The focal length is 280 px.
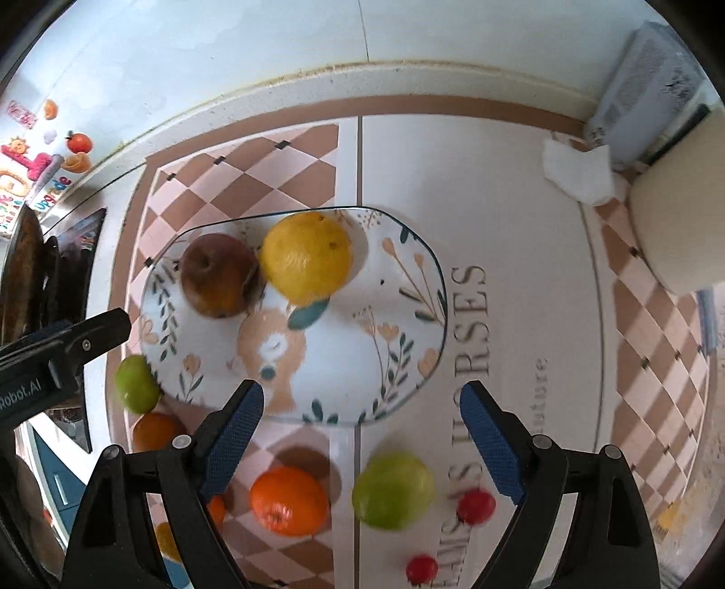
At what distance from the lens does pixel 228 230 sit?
219mm

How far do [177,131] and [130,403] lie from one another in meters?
0.338

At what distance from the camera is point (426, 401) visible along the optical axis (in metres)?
0.201

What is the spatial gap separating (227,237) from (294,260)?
0.209 ft

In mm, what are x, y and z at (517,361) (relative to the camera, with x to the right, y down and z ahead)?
(126, 43, 195)

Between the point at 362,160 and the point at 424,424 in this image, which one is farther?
the point at 362,160

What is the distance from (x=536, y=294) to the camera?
201 millimetres

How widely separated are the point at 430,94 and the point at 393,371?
0.970 feet

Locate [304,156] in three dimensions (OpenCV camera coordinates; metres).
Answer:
(-0.056, -0.153, 0.250)

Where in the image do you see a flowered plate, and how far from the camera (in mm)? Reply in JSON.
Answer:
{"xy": [345, 358], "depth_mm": 205}

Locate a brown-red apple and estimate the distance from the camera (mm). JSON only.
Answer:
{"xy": [219, 275], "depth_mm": 172}

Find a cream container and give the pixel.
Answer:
(680, 227)

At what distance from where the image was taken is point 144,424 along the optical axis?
0.597 feet

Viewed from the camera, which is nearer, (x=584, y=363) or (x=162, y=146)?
(x=584, y=363)

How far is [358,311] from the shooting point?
210mm

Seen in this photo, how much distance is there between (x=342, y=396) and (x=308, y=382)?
0.029 m

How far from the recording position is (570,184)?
0.201m

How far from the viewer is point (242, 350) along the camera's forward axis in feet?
0.714

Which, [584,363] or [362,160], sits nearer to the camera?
[584,363]

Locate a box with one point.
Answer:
(648, 91)

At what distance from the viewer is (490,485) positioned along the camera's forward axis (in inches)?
7.11
